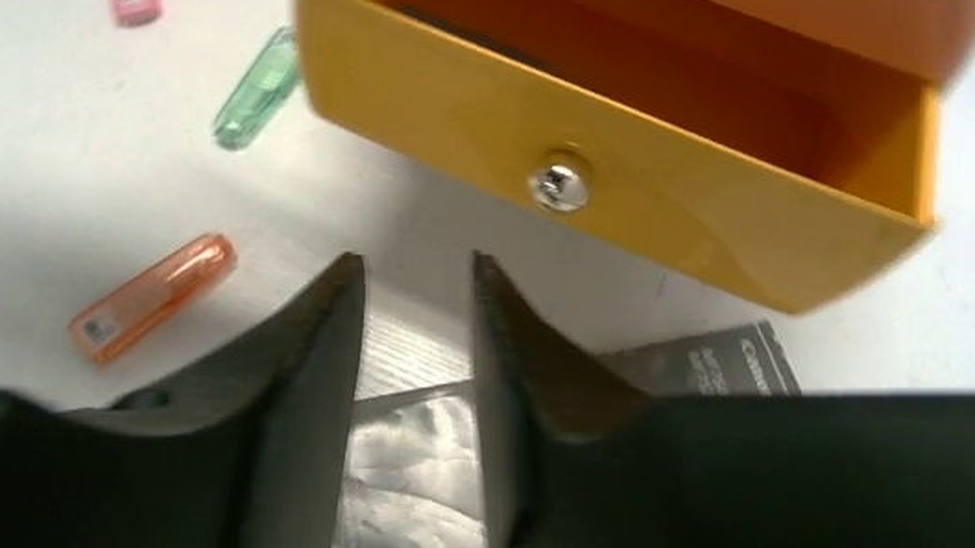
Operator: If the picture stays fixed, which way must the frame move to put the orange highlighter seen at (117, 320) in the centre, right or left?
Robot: Left.
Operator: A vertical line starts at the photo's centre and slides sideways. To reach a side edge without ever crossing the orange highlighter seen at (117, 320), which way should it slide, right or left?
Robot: Right.
